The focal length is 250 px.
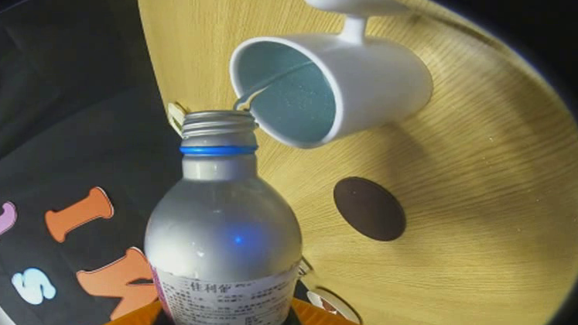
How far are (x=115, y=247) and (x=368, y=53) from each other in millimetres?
721

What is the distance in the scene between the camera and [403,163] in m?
0.166

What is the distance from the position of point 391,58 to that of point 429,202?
11.1cm

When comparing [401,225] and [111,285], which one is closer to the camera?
[401,225]

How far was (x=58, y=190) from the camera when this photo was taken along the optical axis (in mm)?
480

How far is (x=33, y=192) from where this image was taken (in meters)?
0.439

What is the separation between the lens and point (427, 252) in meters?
0.178

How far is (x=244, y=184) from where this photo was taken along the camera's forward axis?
0.082 m

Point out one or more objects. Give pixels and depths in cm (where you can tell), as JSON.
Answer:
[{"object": "cup", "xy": [336, 83]}, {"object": "tilted bottle", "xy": [222, 235], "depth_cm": 6.8}]

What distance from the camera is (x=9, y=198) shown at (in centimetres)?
38.7

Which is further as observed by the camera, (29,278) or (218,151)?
(29,278)

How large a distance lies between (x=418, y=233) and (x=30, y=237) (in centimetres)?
86.5

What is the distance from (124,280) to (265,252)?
0.694 m

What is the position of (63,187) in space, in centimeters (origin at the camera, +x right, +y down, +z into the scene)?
(-60.5, 4.5, 48.9)

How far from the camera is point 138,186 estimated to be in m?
0.596

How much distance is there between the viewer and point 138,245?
1.821ft

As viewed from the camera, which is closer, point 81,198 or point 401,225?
point 401,225

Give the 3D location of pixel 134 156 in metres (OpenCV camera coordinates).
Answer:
(-0.417, -0.035, 0.606)
